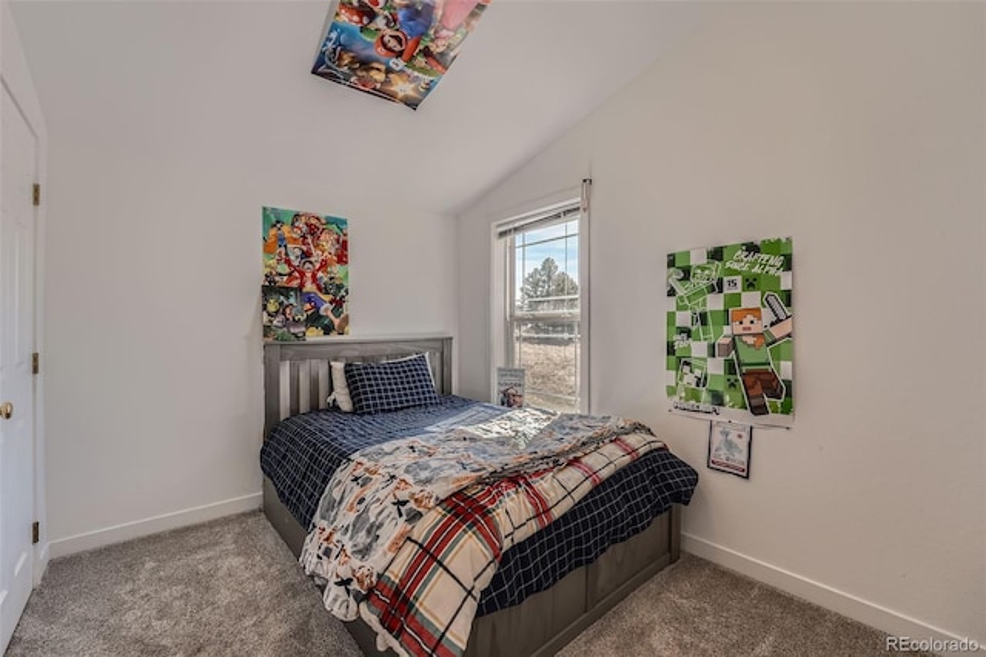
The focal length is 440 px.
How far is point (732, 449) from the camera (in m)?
2.152
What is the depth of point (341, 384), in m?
2.891
